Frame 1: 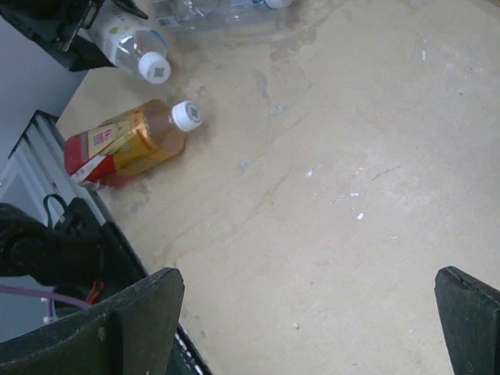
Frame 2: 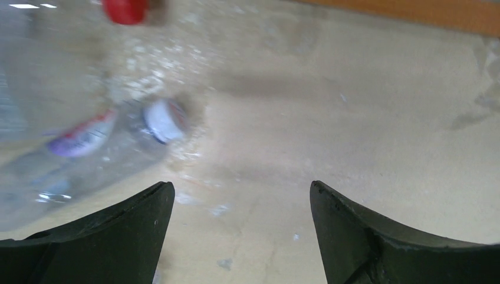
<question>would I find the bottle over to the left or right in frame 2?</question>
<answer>Left</answer>
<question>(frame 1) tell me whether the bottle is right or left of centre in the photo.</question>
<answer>Left</answer>
